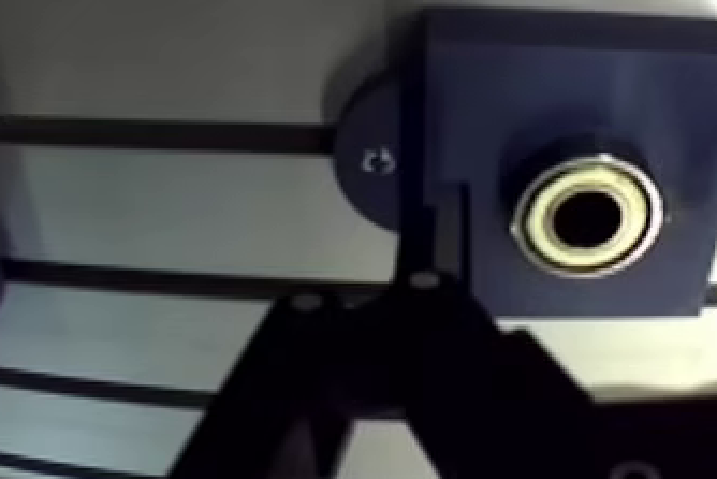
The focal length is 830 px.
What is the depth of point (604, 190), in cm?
17.9
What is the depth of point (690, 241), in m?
0.197
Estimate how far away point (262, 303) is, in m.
0.236
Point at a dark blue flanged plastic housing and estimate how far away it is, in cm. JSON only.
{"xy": [576, 78], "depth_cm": 17.8}
